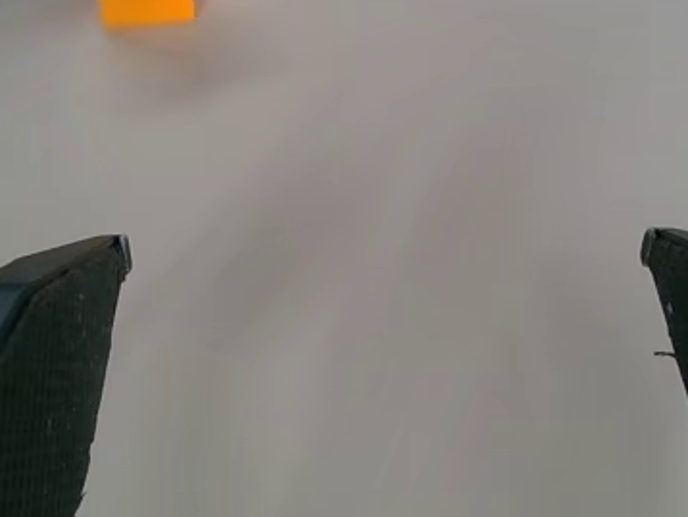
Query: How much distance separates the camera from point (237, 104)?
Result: 228 millimeters
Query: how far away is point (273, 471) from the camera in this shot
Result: 143 millimeters
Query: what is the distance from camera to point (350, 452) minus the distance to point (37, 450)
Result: 75 millimeters
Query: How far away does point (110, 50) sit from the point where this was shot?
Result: 243 millimeters
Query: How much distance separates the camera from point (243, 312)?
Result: 167 millimeters
